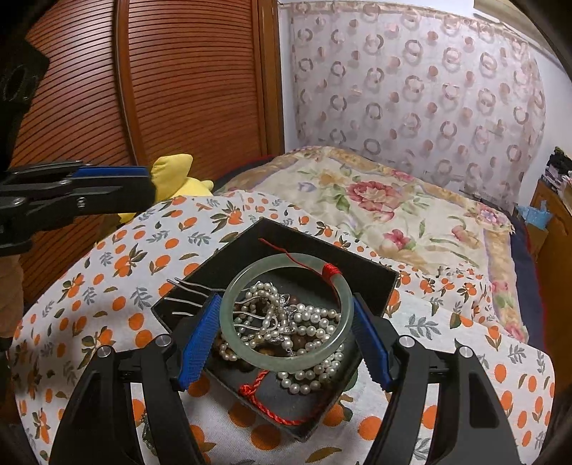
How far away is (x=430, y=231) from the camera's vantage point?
0.704 m

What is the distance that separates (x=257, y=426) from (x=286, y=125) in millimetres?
2338

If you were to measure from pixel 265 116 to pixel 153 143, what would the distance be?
0.657 meters

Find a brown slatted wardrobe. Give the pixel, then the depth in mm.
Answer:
(161,89), 570 mm

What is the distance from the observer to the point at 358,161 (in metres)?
1.141

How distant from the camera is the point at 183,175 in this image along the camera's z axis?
52.5 centimetres

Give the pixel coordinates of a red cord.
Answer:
(267, 413)

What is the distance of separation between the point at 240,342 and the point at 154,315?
0.072 m

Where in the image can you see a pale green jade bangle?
[282,361]

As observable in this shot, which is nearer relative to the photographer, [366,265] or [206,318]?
[206,318]

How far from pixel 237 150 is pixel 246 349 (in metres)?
1.093

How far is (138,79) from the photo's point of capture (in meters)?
0.474

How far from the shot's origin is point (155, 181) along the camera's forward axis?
461 millimetres

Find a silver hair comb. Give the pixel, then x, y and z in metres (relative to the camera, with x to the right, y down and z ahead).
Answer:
[189, 302], at (-0.073, 0.047, 0.152)

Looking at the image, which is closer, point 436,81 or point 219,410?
point 219,410

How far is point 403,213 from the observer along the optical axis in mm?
788

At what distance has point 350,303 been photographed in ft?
0.332

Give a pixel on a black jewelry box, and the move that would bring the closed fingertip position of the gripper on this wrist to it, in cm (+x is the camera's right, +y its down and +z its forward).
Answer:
(361,277), offset (5.8, -0.9, 3.2)

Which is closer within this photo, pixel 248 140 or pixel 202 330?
pixel 202 330

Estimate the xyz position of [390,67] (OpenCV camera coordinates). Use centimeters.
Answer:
(82.8, -136.6, 117.5)

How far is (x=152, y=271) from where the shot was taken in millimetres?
232

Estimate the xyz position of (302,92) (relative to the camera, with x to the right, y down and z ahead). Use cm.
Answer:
(16.4, -140.4, 173.1)
